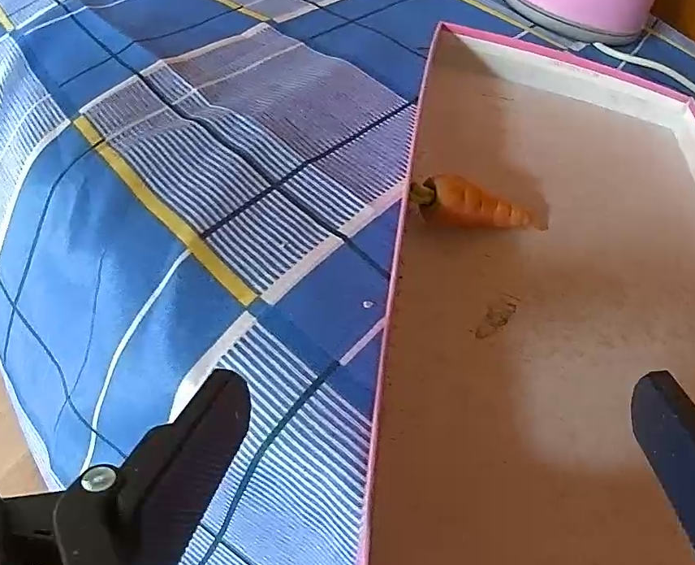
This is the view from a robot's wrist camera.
The small carrot located at (481, 205) and the spot at (546, 432) are 3.7 inches apart.
In camera coordinates, the spot at (217, 236) has a depth of 7.9 inches.
Comparing the small carrot located at (481, 205) with the spot at (438, 436), the object at greater depth is the small carrot located at (481, 205).
In this image, the depth of the spot at (502, 399) is roughly 6.6 inches.
The scene depth at the spot at (259, 199) is 8.4 inches.
In camera coordinates, the spot at (665, 145) has a depth of 10.5 inches.
In the real scene, the spot at (665, 145) and the spot at (438, 436) are separated by 9.7 inches, point to point.
Measured point to point, the spot at (217, 236) and the spot at (169, 47) are 6.6 inches apart.
